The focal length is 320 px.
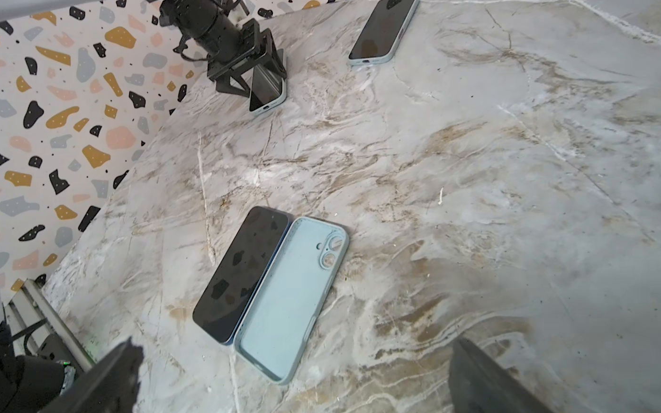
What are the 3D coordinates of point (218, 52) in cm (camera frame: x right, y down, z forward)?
(-16.9, -21.5, 44.1)

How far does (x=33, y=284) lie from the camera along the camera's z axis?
562 mm

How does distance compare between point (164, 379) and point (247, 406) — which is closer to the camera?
point (247, 406)

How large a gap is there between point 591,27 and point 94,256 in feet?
2.465

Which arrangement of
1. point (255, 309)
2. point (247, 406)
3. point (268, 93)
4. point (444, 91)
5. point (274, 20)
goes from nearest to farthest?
point (247, 406)
point (255, 309)
point (444, 91)
point (268, 93)
point (274, 20)

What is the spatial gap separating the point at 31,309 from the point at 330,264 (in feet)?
1.837

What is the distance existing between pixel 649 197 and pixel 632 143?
0.048 m

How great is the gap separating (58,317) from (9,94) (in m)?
0.384

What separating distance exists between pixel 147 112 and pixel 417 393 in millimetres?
750

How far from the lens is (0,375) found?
305mm

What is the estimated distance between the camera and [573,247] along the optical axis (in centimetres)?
26.8

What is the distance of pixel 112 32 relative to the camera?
61.1 cm

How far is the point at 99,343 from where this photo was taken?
41.0 cm

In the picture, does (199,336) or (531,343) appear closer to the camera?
(531,343)

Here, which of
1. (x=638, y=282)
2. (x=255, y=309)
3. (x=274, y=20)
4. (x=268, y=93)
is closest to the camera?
(x=638, y=282)

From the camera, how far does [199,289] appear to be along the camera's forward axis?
39.0 centimetres

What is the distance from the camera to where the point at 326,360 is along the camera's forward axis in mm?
294

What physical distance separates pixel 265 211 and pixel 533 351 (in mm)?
282

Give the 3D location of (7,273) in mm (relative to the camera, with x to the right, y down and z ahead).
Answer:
(-606, 119, 544)

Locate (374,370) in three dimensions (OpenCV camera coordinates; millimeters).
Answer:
(33, 122, 277)

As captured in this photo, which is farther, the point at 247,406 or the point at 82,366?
the point at 82,366

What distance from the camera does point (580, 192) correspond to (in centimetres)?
28.5

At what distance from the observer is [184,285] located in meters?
0.404
